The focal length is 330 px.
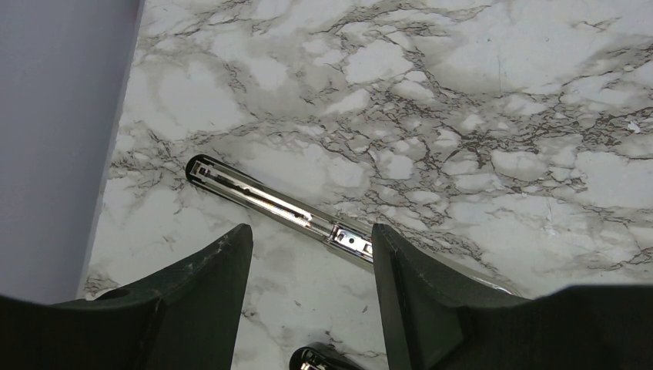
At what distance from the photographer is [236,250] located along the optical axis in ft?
0.39

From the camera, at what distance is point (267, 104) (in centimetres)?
31.3

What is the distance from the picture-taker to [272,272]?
0.28 meters

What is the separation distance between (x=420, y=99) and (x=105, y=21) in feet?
1.18

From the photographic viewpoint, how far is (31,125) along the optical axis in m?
0.31

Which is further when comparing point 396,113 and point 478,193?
point 396,113

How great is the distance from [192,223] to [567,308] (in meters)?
0.31

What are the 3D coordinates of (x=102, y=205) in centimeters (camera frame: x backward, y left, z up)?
(-33.6, 23.1, -1.7)

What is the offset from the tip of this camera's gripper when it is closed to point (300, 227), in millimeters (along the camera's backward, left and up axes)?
(-117, 16, -11)

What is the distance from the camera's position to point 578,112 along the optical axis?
0.830 feet

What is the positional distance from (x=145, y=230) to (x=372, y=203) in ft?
0.71

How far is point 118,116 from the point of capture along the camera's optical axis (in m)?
0.35

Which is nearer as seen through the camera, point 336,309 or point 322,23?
point 336,309

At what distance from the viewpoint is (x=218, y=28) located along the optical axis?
341 millimetres

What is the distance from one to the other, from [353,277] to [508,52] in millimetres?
225

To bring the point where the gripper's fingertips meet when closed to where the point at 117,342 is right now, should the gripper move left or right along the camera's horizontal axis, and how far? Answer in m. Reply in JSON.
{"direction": "left", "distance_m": 0.026}

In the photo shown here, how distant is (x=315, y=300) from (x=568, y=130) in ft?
0.78

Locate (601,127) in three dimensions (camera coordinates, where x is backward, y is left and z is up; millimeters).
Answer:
(-248, -204, 46)

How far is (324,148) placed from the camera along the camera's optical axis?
11.52 inches

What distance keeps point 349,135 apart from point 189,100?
0.17 metres

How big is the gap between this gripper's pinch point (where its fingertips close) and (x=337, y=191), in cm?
13.6

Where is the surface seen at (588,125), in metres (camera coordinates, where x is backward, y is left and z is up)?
(-0.250, -0.197, 0.048)

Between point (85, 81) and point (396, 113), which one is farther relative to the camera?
point (85, 81)

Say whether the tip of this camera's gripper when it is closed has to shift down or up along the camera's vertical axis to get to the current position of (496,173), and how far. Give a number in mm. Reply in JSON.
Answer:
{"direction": "up", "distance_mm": 31}

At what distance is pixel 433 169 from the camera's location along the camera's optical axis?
0.27 metres

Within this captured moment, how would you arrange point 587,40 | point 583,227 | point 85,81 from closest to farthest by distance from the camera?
point 583,227 < point 587,40 < point 85,81

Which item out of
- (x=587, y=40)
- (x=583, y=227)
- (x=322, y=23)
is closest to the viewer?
(x=583, y=227)
